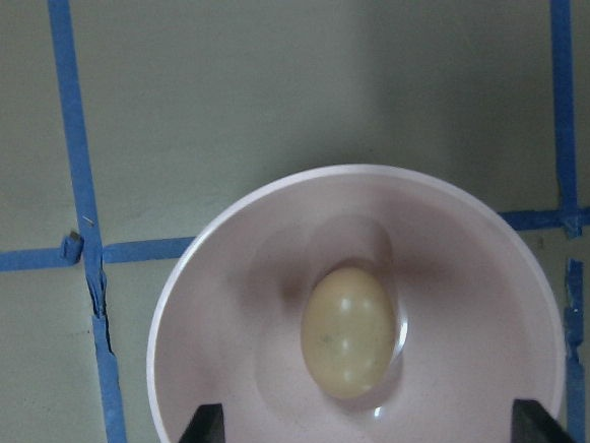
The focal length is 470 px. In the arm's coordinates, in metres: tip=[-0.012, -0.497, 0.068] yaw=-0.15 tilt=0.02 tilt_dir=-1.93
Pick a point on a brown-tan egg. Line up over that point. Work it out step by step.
Brown-tan egg: at (347, 330)
Where the gripper would land: (357, 369)
Gap right in the image ≈ -0.005 m
Gap up in the image ≈ 0.017 m
Image right, in the arm's axes = (cos(yaw), sin(yaw)) = (cos(-0.15), sin(-0.15)) = (0.989, -0.149)
Image up, in the arm's axes = (-sin(yaw), cos(yaw)) = (0.149, 0.989)
Move = gap right · image right + gap up · image up = -0.005 · (0.989, -0.149) + 0.017 · (0.149, 0.989) = (-0.002, 0.018) m
Target = tip + move = (-0.012, -0.497) + (-0.002, 0.018) = (-0.014, -0.479) m
Distance to move = √((-0.002)² + 0.018²) = 0.018 m
Lined up before the move (within 0.02 m)? 0.018 < 0.02, so yes
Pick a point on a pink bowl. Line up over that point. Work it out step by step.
Pink bowl: at (478, 304)
Where the gripper would land: (357, 369)
Gap right in the image ≈ 0.054 m
Gap up in the image ≈ 0.024 m
Image right, in the arm's axes = (cos(yaw), sin(yaw)) = (cos(-0.15), sin(-0.15)) = (0.989, -0.149)
Image up, in the arm's axes = (-sin(yaw), cos(yaw)) = (0.149, 0.989)
Move = gap right · image right + gap up · image up = 0.054 · (0.989, -0.149) + 0.024 · (0.149, 0.989) = (0.057, 0.016) m
Target = tip + move = (-0.012, -0.497) + (0.057, 0.016) = (0.045, -0.481) m
Distance to move = √(0.057² + 0.016²) = 0.059 m
Lined up before the move (within 0.02 m)? 0.059 ≥ 0.02, so no
